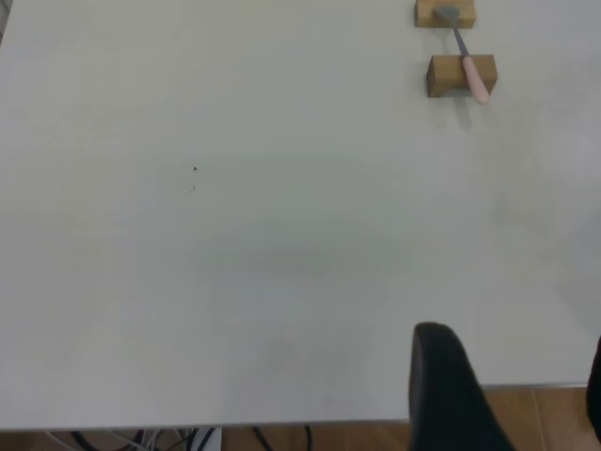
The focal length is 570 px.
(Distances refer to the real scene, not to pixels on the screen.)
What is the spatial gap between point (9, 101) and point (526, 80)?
515 millimetres

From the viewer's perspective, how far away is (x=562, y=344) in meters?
0.470

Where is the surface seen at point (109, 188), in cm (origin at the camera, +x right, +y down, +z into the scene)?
(-18.1, -4.0, 53.2)

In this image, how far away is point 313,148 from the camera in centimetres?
55.0

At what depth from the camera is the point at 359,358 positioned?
1.525 ft

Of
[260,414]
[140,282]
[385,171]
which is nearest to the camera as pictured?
[260,414]

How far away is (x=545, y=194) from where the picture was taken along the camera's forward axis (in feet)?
1.734

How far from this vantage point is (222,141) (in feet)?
1.816

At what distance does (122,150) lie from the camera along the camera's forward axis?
54.9 cm

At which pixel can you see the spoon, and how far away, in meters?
(474,79), 0.537 meters

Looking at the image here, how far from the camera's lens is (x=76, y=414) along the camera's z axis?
44.7 cm

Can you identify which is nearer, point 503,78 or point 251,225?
point 251,225

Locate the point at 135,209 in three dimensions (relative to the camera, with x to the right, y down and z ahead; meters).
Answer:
(-0.155, -0.021, 0.523)

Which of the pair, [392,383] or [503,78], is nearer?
[392,383]

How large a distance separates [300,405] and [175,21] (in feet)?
1.378

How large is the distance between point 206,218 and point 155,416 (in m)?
0.173

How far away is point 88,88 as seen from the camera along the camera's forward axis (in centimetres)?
58.0

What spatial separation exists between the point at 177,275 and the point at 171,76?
0.218 m
